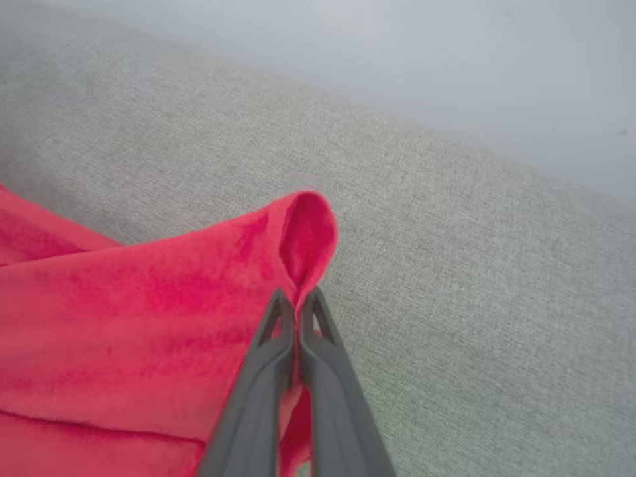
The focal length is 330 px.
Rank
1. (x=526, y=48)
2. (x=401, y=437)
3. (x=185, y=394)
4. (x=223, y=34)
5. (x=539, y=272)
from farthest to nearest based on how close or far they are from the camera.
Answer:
(x=223, y=34) → (x=526, y=48) → (x=539, y=272) → (x=401, y=437) → (x=185, y=394)

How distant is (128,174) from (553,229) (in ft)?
0.95

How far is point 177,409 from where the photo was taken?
12.9 centimetres

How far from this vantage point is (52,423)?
0.13m

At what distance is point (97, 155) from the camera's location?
0.22m

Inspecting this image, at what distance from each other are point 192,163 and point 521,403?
24.1 centimetres

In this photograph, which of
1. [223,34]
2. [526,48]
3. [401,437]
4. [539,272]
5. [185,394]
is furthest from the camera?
[223,34]

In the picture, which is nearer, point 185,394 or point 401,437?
point 185,394

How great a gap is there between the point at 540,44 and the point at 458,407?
0.34 metres

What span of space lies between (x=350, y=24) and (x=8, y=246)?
372 millimetres

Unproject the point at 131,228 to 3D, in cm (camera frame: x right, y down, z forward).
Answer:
(-11.6, -0.6, 19.4)

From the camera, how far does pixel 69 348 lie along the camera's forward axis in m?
0.14

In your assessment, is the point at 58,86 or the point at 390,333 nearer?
the point at 390,333

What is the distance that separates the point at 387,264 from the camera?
20.3 centimetres

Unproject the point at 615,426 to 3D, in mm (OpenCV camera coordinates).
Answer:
(158, 100, 180)

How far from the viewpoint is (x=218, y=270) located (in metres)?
0.13

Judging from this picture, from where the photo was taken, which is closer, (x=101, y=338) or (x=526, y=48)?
(x=101, y=338)

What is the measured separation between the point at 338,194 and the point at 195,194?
0.10m

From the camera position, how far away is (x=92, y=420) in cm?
12.7

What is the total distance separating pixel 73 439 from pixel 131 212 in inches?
4.96

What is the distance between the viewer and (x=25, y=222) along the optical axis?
14.7cm

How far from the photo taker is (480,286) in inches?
8.03

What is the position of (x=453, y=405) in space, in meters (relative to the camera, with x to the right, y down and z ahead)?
(0.069, 0.085, 0.173)
